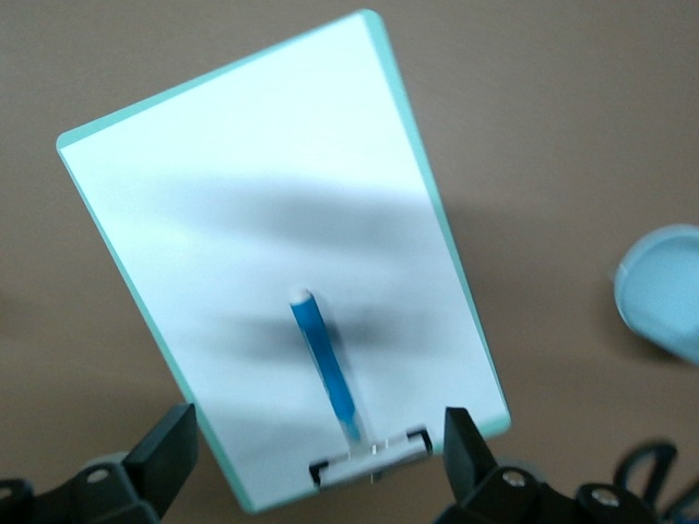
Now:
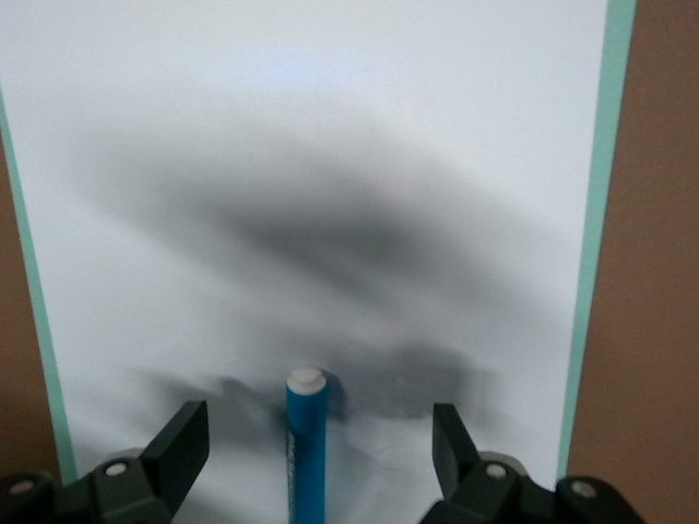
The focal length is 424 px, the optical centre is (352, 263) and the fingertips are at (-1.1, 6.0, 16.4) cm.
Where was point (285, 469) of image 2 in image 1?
[311, 359]
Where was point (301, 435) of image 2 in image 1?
[309, 330]
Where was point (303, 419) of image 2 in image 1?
[306, 320]
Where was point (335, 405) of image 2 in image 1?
[324, 308]
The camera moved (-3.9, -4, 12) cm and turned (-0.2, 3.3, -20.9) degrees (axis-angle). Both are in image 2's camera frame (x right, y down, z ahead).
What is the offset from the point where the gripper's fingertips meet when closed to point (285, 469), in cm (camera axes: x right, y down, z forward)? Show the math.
Same point in image 1: (311, 359)
Lens distortion: small
Corrected for the turn = (311, 359) rotated by (0.2, -3.3, 20.9) degrees = (255, 333)
Parallax in y = 333 - 469 = -136 px
Pixels from centre = 333 - 263 = 70 px
Depth = (focal length * move down - pixels from centre * move ahead) / parallax = (424 * (-4) - 70 * 12) / (-136) = (-1696 - 840) / (-136) = -2536 / (-136) = 18.6 cm
Right of the camera = (x - centre x) * depth / focal length = (285 - 352) * 18.6 / 424 = -2.9 cm
Down from the camera = (y - centre y) * depth / focal length = (469 - 263) * 18.6 / 424 = 9.0 cm
Offset = (right, down, depth) - fingertips = (-2.9, 9.0, 18.6) - (-1.1, 6.0, 16.4) = (-1.8, 3.0, 2.2) cm
Between the fingers? no
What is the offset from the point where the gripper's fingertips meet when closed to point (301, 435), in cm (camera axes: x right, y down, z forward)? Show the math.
Same point in image 1: (309, 330)
Lens distortion: small
Corrected for the turn = (309, 330) rotated by (0.2, -3.3, 20.9) degrees = (264, 305)
Parallax in y = 305 - 435 = -130 px
Pixels from centre = 305 - 263 = 42 px
Depth = (focal length * move down - pixels from centre * move ahead) / parallax = (424 * (-4) - 42 * 12) / (-130) = (-1696 - 504) / (-130) = -2200 / (-130) = 16.9 cm
Right of the camera = (x - centre x) * depth / focal length = (301 - 352) * 16.9 / 424 = -2.0 cm
Down from the camera = (y - centre y) * depth / focal length = (435 - 263) * 16.9 / 424 = 6.9 cm
Offset = (right, down, depth) - fingertips = (-2.0, 6.9, 16.9) - (-1.1, 6.0, 16.4) = (-0.9, 0.9, 0.5) cm
Between the fingers? yes
